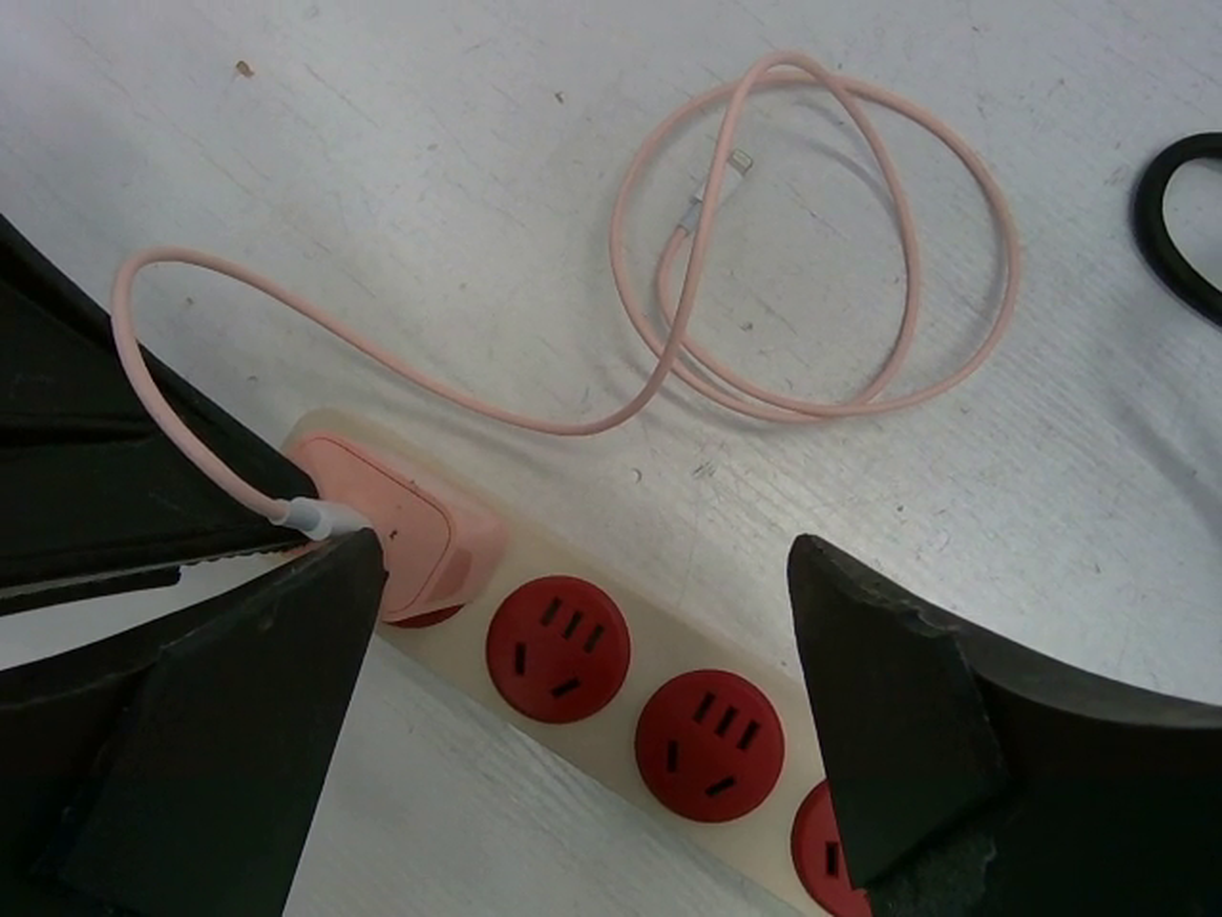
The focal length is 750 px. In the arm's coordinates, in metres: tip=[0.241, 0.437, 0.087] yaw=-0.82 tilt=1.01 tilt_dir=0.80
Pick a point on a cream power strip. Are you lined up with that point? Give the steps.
Cream power strip: at (690, 726)
Where the gripper would land if lowered straight down: (611, 556)
Offset right in the picture ~ 0.023 m
Offset up in the picture ~ -0.043 m
Picture right, in the arm's axes = (cos(yaw), sin(yaw)) = (cos(-0.82), sin(-0.82)) = (0.682, -0.731)
Picture up, in the arm's axes = (-sin(yaw), cos(yaw)) = (0.731, 0.682)
Move = offset right * picture right + offset up * picture up = 0.023 * (0.682, -0.731) + (-0.043) * (0.731, 0.682) = (-0.016, -0.046) m
Target = tip + move = (0.241, 0.437) + (-0.016, -0.046) = (0.225, 0.391) m
Distance to move = sqrt((-0.016)**2 + (-0.046)**2) = 0.049 m
Lined up (within 0.02 m)? 0.049 >= 0.02, so no
